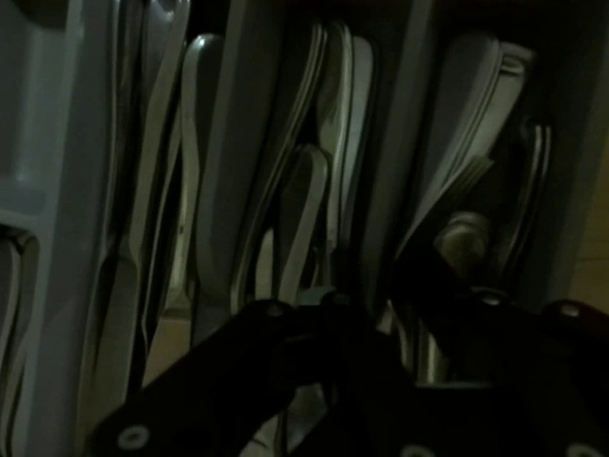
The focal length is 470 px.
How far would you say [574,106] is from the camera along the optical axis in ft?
0.49

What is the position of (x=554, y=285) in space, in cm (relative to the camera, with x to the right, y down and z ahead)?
(7.7, 1.8, 14.4)

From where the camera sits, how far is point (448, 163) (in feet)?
0.57

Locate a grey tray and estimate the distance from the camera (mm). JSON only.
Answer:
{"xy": [57, 210], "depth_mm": 182}

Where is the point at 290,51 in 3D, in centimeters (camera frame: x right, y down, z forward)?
(-0.6, -7.1, 18.7)

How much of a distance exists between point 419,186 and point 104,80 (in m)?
0.14

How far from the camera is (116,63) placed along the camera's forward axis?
0.19 meters

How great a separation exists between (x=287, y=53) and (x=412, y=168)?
0.07 meters

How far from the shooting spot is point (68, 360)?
7.98 inches

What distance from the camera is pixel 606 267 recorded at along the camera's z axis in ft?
0.58

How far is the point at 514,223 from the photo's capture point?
165 mm

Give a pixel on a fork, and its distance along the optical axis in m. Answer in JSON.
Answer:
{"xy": [469, 178], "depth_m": 0.176}

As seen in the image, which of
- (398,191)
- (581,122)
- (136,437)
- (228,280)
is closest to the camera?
(136,437)

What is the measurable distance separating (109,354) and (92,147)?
9.1 centimetres

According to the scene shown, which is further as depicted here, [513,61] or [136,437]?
[513,61]

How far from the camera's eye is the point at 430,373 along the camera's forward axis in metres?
0.18

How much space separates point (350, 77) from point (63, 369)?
17.3 centimetres

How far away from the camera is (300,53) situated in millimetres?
185
